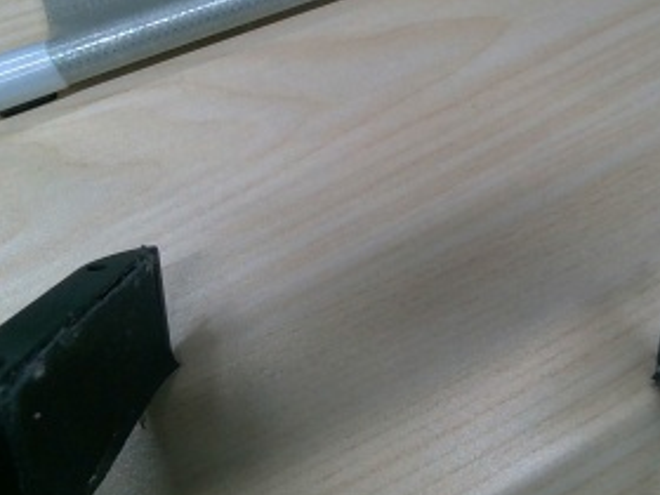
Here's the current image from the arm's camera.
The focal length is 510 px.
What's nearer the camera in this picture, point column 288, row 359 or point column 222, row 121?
point column 288, row 359
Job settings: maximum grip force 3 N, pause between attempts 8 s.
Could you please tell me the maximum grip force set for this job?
3 N
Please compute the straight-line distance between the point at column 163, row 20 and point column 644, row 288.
about 5.1 inches
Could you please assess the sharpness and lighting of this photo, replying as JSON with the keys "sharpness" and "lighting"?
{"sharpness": "somewhat soft", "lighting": "dim, with soft shadows"}
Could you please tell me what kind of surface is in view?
A pale wood-grain surface
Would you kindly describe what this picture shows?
The picture shows a pale wood-grain surface with dark gripper fingers at the left and right edges and a shiny silvery-grey textured object at the top left.
